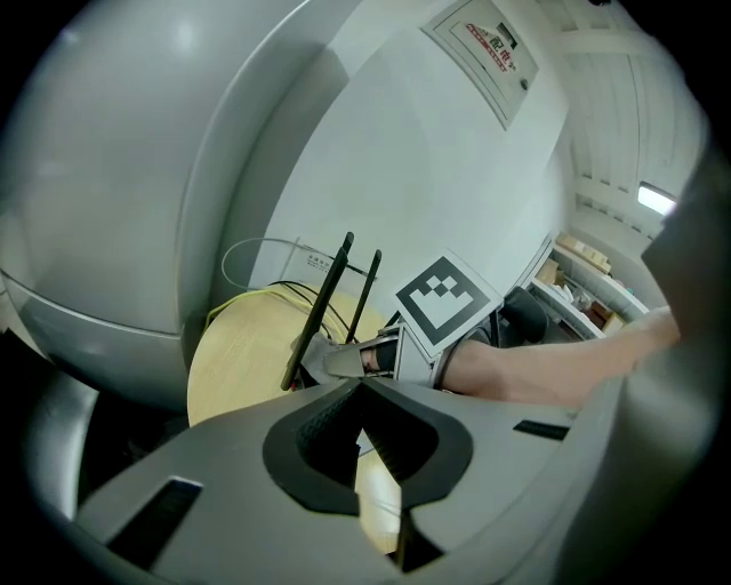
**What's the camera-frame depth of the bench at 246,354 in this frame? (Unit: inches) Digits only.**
8.9

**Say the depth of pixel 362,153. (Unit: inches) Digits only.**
15.7

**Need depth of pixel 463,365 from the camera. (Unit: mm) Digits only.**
110

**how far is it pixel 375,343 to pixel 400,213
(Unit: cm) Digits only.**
49.4

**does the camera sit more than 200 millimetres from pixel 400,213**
Yes

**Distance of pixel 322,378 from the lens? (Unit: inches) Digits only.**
7.9

